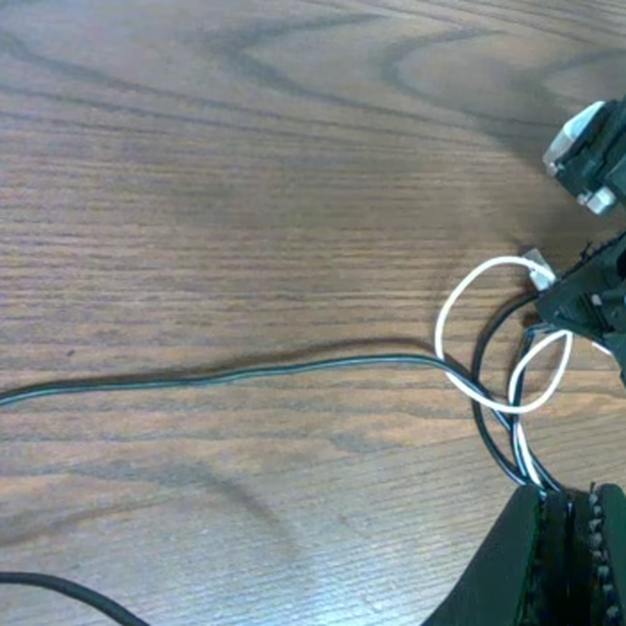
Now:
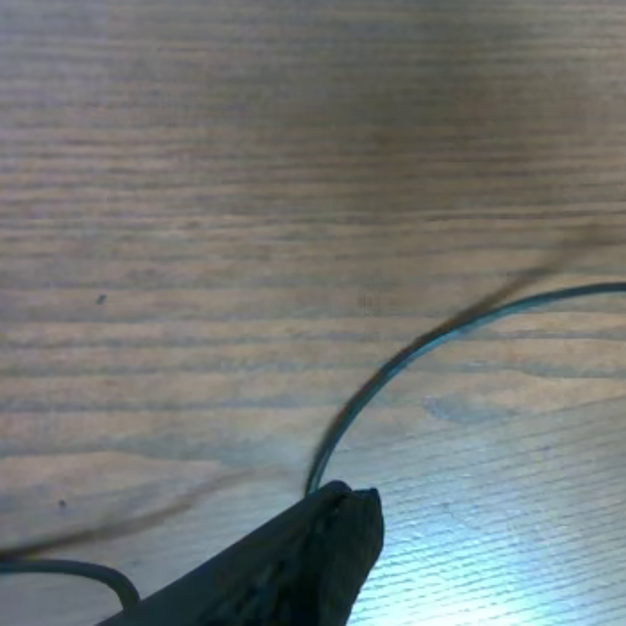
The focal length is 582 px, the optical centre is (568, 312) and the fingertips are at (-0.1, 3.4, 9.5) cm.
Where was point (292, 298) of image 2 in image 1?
[227, 354]
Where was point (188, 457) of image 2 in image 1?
[131, 478]
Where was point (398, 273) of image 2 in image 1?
[313, 337]
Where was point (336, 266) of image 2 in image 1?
[264, 331]
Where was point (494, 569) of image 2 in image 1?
[381, 571]
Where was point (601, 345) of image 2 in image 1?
[469, 394]
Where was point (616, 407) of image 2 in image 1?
[481, 441]
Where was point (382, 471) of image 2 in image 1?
[292, 490]
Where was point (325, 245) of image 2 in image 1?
[256, 315]
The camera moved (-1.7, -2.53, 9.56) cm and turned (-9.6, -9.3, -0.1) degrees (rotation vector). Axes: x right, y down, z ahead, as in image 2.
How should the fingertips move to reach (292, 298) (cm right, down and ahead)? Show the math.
Match in image 1: (227, 354)
Lens distortion: small
Corrected for the turn = (227, 354) rotated by (9.6, 9.3, 0.1) degrees = (343, 256)
Parallax in x = 343 - 292 = 51 px
Pixels from centre = 343 - 568 = -225 px
Depth = (focal length * move right - pixels from centre * move ahead) / parallax = (582 * (-1.7) - (-225) * 9.56) / 51 = (-989.4 - (-2151)) / 51 = 1161.6 / 51 = 22.8 cm
Right of the camera = (x - centre x) * depth / focal length = (292 - 568) * 22.8 / 582 = -10.8 cm
Down from the camera = (y - centre y) * depth / focal length = (298 - 312) * 22.8 / 582 = -0.5 cm
Offset = (right, down, depth) - fingertips = (-10.8, -0.5, 22.8) - (-0.1, 3.4, 9.5) = (-10.7, -3.9, 13.3) cm
If I closed now, would that point be between the fingertips? no
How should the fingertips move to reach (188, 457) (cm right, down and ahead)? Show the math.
Match in image 1: (131, 478)
Lens distortion: small
Corrected for the turn = (131, 478) rotated by (9.6, 9.3, 0.1) degrees = (274, 365)
Parallax in y = 365 - 457 = -92 px
Pixels from centre = 365 - 312 = 53 px
Depth = (focal length * move down - pixels from centre * move ahead) / parallax = (582 * (-2.53) - 53 * 9.56) / (-92) = (-1472.46 - 506.68) / (-92) = -1979.14 / (-92) = 21.5 cm
Right of the camera: about -14.2 cm
Down from the camera: about 5.4 cm
Offset = (right, down, depth) - fingertips = (-14.2, 5.4, 21.5) - (-0.1, 3.4, 9.5) = (-14.1, 2.0, 12.0) cm
If I closed now, would that point be between the fingertips? no
